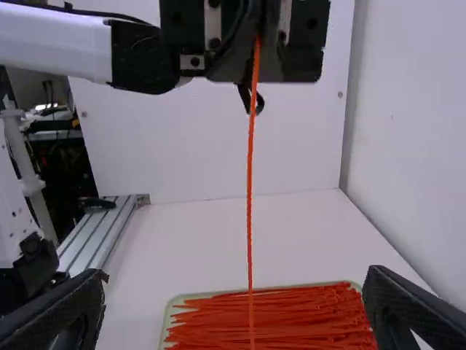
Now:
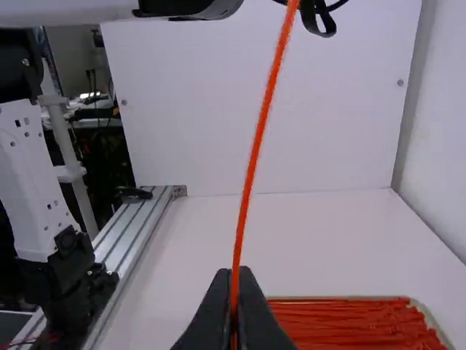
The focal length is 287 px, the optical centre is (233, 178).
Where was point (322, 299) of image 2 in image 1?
[276, 288]
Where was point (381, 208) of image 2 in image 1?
[329, 207]
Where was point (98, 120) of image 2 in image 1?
[57, 132]
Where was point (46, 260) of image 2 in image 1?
[11, 266]
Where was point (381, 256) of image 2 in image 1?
[329, 248]
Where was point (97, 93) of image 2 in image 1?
[55, 105]
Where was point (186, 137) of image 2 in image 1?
[148, 147]
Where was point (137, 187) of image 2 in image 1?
[100, 197]
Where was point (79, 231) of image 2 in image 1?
[43, 237]
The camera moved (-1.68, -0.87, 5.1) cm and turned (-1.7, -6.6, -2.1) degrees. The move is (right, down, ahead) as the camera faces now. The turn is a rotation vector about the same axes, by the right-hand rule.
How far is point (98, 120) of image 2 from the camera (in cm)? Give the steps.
Match in image 1: (57, 132)
Lens distortion: small
Without the rotation = (57, 132) rotated by (1.7, 6.6, 2.1) degrees = (101, 121)
Shift in x = 101 - 98 = 3 px, too small to triangulate
Depth ~ 169.2 cm
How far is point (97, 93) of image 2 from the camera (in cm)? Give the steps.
Match in image 1: (55, 105)
Lens distortion: small
Without the rotation = (55, 105) rotated by (1.7, 6.6, 2.1) degrees = (99, 95)
Shift in x = 99 - 97 = 2 px, too small to triangulate
Depth ~ 193.7 cm
